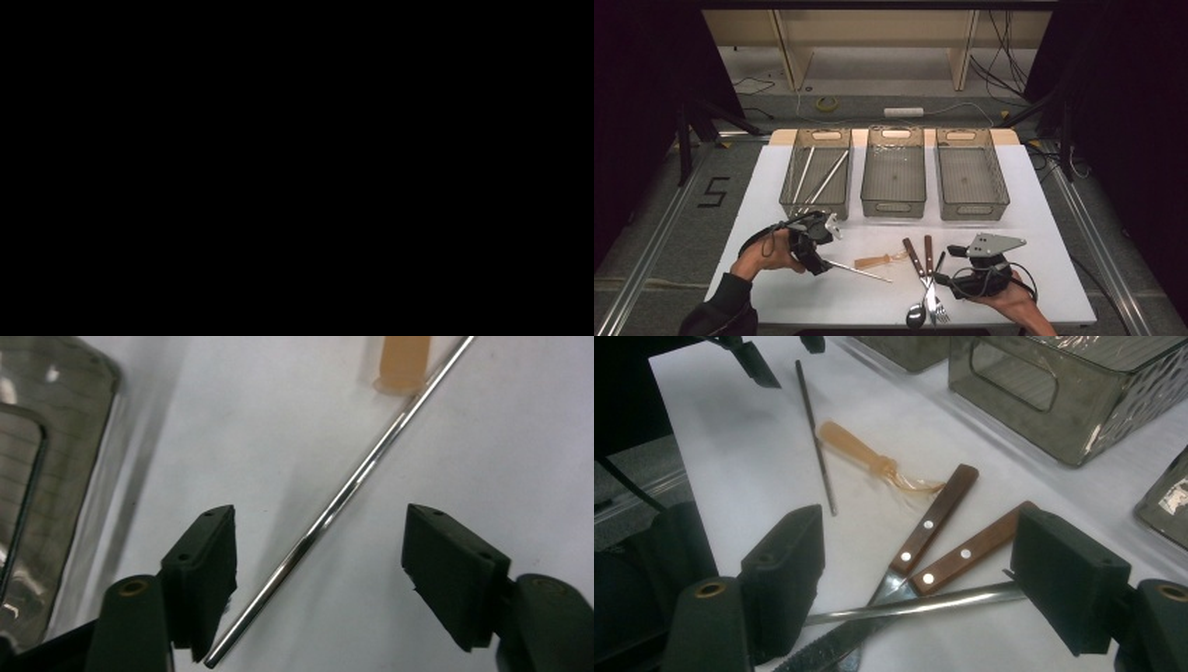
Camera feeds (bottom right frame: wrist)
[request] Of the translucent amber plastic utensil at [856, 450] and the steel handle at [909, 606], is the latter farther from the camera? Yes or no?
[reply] No.
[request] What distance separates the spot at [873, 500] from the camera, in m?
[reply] 0.227 m.
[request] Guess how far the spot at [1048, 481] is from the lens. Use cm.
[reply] 22.2 cm.
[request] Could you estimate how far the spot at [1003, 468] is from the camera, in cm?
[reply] 23.4 cm.
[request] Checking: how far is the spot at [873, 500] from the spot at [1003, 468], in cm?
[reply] 10.3 cm.
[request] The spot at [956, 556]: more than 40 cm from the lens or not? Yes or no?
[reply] No.
